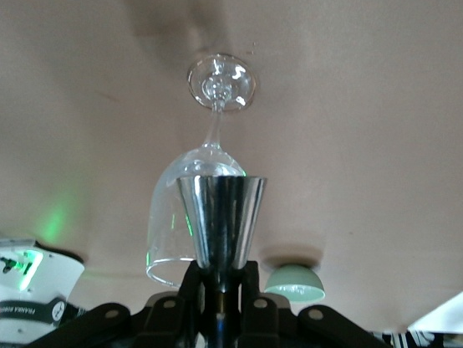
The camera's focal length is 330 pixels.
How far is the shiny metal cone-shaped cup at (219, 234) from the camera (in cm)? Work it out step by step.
Actual size ≈ 4.8 cm
Edges: (219, 290), (221, 176)
Apparent size = √((221 − 219)² + (290 − 176)²) = 114 px
Distance = focal length × actual size / apparent size = 330 × 4.8 / 114 = 13.9 cm
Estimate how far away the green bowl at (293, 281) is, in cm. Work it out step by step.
Actual size ≈ 12.0 cm
Edges: (272, 274), (324, 294)
Apparent size = √((324 − 272)² + (294 − 274)²) = 56 px
Distance = focal length × actual size / apparent size = 330 × 12.0 / 56 = 70.7 cm
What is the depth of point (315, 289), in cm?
67.9
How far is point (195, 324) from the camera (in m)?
0.131
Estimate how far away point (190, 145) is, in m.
0.411
